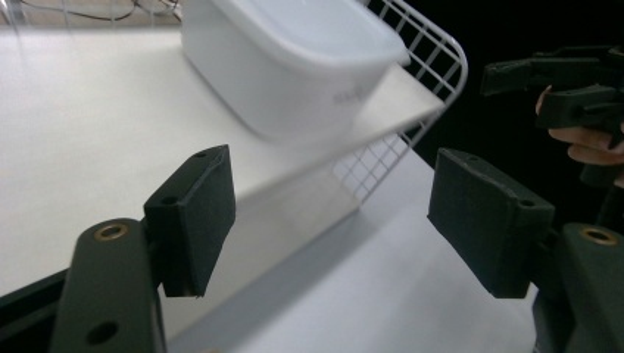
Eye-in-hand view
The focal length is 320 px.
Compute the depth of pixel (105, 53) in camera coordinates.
Roughly 0.203 m from the viewpoint.
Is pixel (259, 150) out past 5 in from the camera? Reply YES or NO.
YES
